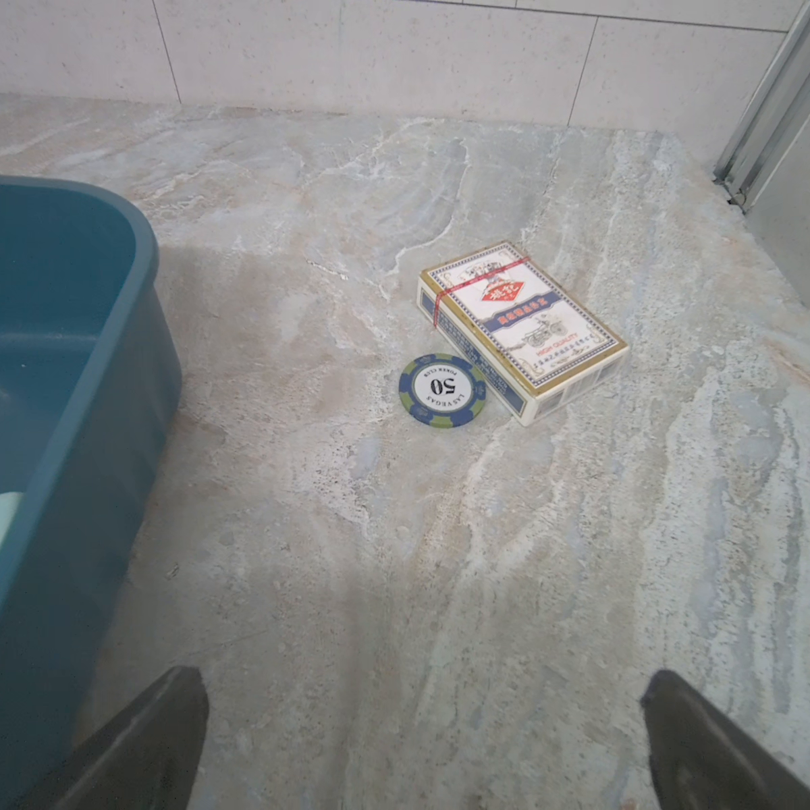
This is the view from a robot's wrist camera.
### what's the in-plane offset to the poker chip from the tool tip's line
The offset is 7mm right and 9mm up.

### how far do the fingers have to go forward to get to the poker chip
About 131mm.

